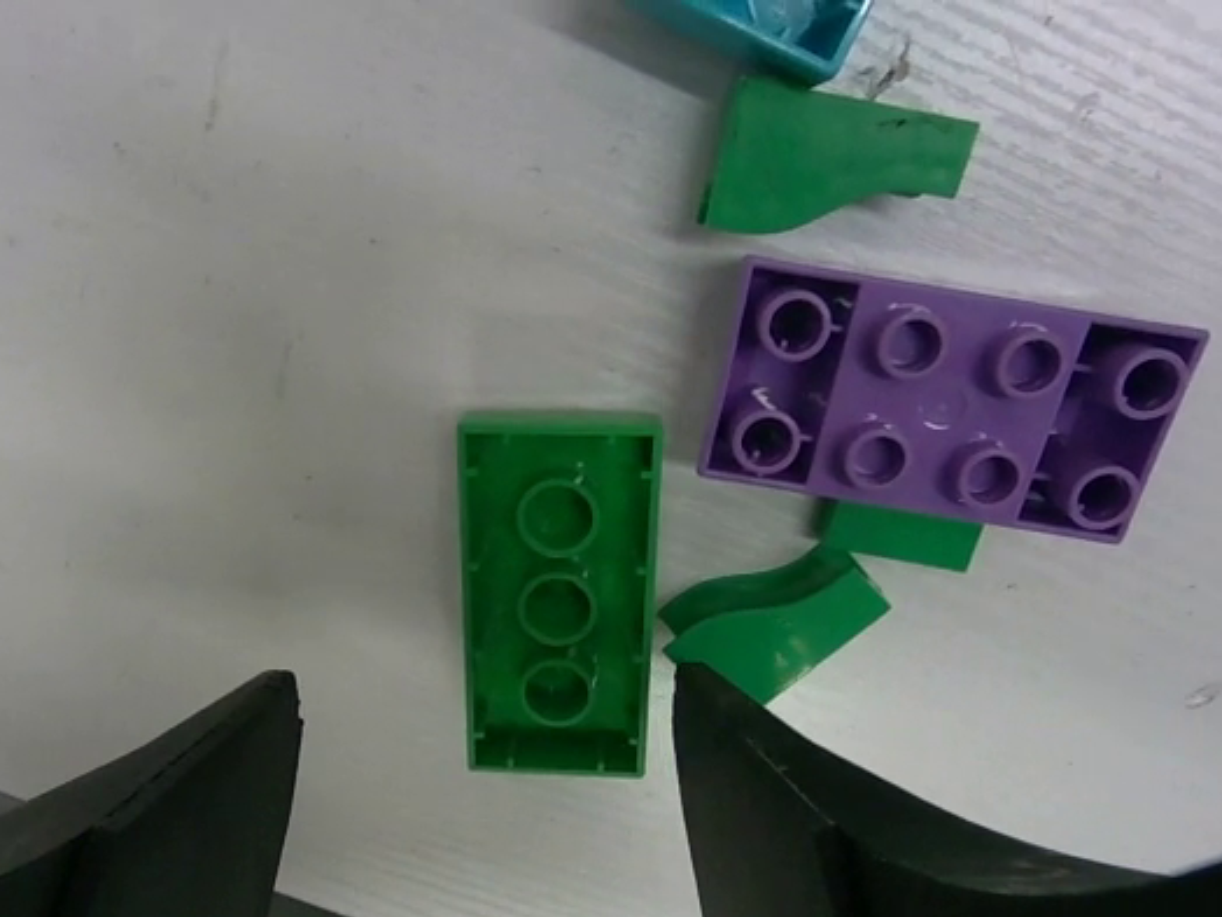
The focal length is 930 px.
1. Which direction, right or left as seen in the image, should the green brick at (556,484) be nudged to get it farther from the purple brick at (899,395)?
left
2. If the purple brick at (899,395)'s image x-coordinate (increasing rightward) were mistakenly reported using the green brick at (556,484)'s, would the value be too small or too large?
too small
